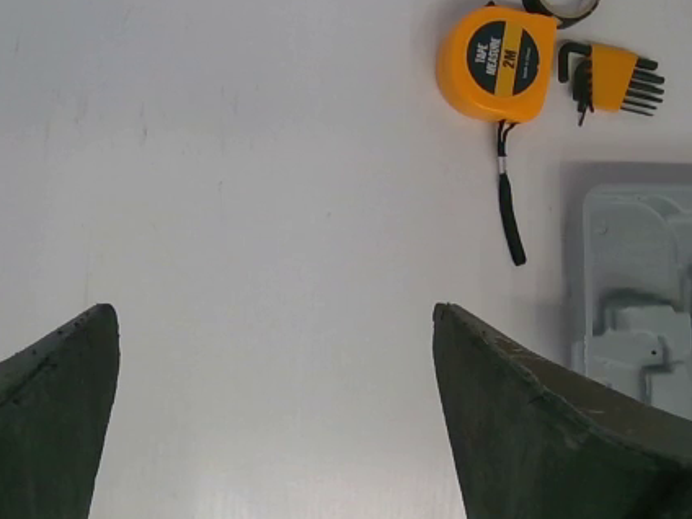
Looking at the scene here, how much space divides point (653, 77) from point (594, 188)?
82 millimetres

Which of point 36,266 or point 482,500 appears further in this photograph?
point 36,266

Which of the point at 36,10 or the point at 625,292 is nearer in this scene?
the point at 36,10

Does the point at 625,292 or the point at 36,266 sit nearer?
the point at 36,266

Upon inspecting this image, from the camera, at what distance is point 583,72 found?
368mm

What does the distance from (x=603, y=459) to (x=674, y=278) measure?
0.34 metres

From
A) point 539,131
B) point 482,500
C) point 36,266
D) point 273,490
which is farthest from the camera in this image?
point 539,131

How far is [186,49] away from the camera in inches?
12.77

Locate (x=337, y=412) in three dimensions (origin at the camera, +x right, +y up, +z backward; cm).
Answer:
(-0.5, -8.1, -34.0)

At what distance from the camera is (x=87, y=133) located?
313 millimetres

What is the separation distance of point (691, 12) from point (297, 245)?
0.895 feet

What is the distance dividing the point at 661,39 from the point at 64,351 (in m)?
0.39

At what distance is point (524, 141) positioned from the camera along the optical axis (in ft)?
1.20

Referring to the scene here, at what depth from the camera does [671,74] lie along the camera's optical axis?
38.6cm

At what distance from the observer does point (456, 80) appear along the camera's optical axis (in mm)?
337

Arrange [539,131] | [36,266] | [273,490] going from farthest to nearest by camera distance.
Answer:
[539,131]
[273,490]
[36,266]

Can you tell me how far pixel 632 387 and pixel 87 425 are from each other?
0.32 meters

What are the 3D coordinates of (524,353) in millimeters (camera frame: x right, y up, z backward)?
(31, -16, -114)

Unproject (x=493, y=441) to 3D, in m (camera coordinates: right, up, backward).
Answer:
(0.025, -0.031, -0.111)

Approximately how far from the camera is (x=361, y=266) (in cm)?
34.4

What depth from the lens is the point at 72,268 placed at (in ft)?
1.02

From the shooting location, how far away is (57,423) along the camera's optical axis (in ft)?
0.34

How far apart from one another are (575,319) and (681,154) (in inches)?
4.65
